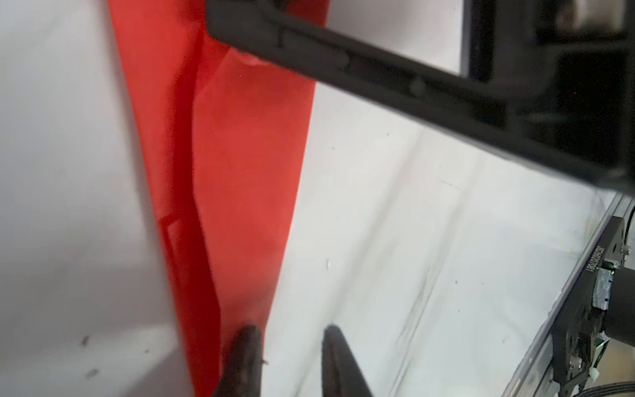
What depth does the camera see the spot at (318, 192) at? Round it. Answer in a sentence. That's 12 centimeters.
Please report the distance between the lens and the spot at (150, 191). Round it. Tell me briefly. About 8 centimeters from the camera.
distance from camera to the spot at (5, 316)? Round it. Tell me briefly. Roughly 7 centimeters from the viewpoint.
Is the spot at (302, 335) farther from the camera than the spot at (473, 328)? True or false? False.
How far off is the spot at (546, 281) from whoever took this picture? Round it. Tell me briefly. Close to 30 centimeters.
